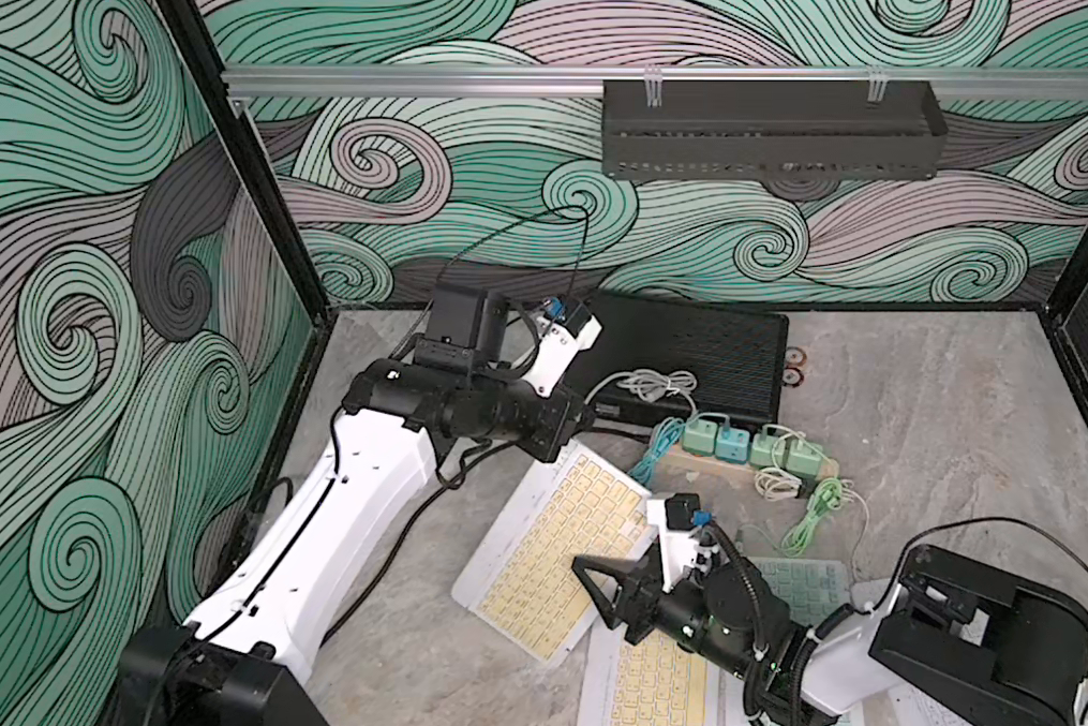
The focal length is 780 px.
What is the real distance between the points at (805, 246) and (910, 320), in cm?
20.8
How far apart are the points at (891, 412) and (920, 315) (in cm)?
22.1
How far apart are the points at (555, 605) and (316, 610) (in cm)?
41.8
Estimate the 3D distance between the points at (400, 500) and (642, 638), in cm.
32.7
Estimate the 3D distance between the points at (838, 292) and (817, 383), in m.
0.196
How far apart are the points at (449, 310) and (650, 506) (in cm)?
27.9
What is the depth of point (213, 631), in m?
0.429
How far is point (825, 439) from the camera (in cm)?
107.8
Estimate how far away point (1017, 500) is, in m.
1.014
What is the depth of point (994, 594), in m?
0.531
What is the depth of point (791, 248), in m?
1.205
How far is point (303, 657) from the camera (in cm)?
44.8
